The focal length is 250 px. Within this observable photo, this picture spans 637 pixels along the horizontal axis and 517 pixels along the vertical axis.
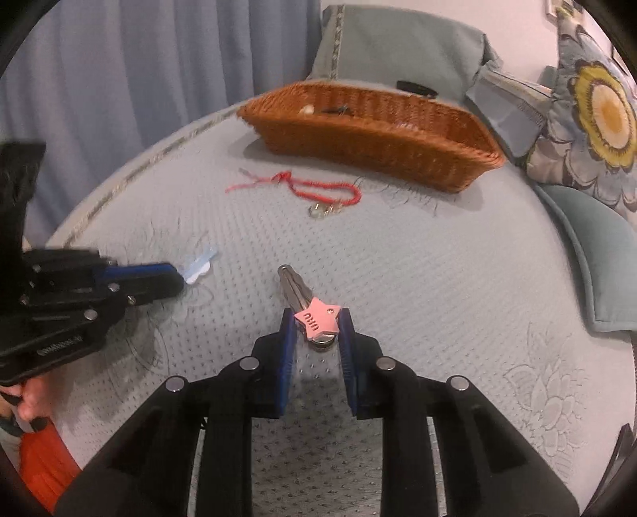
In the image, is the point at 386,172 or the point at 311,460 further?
the point at 386,172

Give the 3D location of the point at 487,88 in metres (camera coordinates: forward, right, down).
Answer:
(0.580, 0.634, -0.635)

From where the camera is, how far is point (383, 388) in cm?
6.6

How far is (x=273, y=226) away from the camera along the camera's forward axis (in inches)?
7.47

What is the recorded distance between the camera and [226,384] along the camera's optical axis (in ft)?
0.216

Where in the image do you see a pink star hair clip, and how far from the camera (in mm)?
(318, 315), 119 mm

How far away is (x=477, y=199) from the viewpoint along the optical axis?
0.232m

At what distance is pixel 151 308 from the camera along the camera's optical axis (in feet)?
0.472

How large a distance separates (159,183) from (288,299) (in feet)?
0.810

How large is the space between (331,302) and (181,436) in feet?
0.370

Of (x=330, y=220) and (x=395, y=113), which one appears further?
(x=395, y=113)

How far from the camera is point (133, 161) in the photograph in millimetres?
354

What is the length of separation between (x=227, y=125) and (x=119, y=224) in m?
0.280

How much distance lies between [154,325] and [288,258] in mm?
107

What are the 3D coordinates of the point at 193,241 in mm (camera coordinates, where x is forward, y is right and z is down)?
(182, -101, -14)

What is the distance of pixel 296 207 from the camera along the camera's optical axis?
20.5 cm

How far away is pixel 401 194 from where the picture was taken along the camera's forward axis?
0.220 meters

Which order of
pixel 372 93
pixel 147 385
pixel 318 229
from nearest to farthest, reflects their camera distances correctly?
pixel 147 385 < pixel 318 229 < pixel 372 93
